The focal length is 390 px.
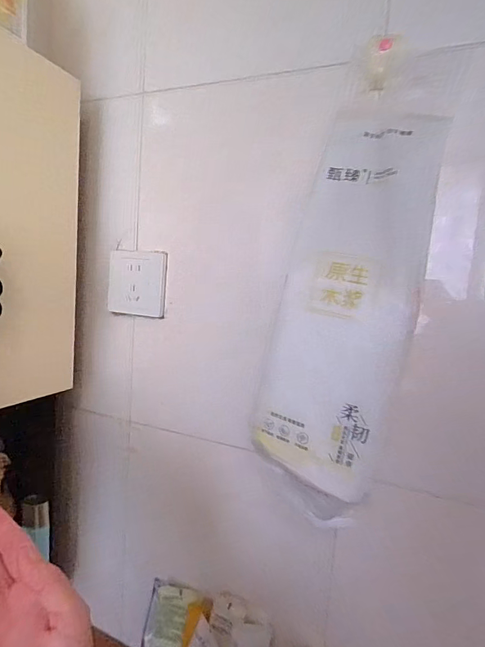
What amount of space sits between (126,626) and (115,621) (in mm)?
21

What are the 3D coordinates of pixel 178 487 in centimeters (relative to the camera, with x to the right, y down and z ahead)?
(-9.0, 23.0, 54.6)

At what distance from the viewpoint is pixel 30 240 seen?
1.557ft

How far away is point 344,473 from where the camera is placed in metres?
0.36

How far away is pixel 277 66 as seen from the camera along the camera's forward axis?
0.44 meters

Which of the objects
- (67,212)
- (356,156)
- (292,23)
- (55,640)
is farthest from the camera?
(67,212)

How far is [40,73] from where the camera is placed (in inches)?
17.48

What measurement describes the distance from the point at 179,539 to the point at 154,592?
84 millimetres

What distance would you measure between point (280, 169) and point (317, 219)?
83mm

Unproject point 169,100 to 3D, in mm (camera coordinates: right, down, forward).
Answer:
(-94, -286, 498)

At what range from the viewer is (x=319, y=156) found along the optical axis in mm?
394

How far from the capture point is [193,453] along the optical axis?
53.0cm

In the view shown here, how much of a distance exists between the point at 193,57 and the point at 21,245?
0.31 metres

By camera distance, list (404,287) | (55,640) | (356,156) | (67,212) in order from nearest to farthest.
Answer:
1. (55,640)
2. (404,287)
3. (356,156)
4. (67,212)

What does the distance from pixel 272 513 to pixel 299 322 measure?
0.27 meters

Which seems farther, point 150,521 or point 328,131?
point 150,521

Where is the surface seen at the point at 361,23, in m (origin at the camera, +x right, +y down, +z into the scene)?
(0.119, -0.299, 0.388)

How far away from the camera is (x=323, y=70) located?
41.0 centimetres

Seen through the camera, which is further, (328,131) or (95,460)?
(95,460)

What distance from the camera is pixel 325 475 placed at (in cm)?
36.5

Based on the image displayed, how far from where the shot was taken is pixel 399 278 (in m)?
0.33

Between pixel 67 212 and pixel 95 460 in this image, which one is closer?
pixel 67 212

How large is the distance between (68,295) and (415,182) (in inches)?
16.77
